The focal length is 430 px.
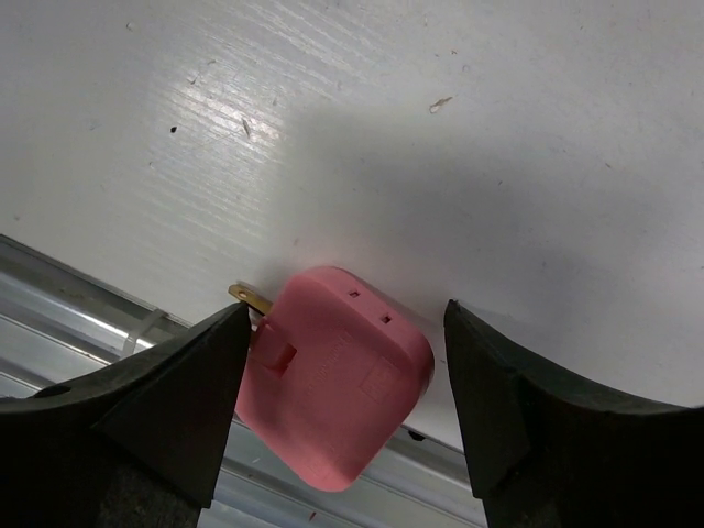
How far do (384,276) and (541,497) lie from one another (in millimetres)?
86

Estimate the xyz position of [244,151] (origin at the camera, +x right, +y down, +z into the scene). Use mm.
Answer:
(-36, -35, 135)

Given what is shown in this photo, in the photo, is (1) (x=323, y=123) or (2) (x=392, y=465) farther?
(2) (x=392, y=465)

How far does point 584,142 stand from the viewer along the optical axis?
124 millimetres

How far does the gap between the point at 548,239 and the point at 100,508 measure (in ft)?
0.43

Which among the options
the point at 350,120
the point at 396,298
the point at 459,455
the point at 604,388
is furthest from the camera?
the point at 459,455

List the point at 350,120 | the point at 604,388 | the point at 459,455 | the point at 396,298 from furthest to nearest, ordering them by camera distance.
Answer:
the point at 459,455, the point at 396,298, the point at 350,120, the point at 604,388

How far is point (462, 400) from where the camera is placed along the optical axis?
125mm

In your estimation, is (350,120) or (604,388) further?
(350,120)

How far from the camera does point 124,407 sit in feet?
0.24

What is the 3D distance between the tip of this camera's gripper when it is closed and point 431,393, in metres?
0.05

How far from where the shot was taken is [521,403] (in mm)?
78

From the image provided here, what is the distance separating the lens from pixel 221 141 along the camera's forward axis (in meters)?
0.14

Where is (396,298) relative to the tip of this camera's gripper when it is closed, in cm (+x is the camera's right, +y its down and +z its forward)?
(1.8, -0.6, 0.0)

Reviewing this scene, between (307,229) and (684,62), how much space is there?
116mm

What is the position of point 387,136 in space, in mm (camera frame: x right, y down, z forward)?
(8, -37, 129)

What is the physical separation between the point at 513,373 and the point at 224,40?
11.7 cm

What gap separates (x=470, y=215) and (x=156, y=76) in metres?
0.10

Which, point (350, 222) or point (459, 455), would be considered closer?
point (350, 222)

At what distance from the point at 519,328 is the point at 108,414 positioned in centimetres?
12.5

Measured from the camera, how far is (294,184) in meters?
0.14

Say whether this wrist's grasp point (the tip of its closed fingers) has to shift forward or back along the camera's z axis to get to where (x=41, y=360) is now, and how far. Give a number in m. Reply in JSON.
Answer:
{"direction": "forward", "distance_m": 0.025}

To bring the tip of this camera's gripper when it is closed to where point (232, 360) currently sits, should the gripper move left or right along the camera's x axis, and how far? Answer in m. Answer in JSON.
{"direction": "left", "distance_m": 0.034}

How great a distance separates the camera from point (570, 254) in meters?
0.14

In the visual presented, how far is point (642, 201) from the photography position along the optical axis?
129mm

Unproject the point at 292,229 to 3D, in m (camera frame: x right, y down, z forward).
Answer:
(-0.023, -0.011, 0.143)

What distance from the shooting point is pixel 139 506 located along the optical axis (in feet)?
0.26
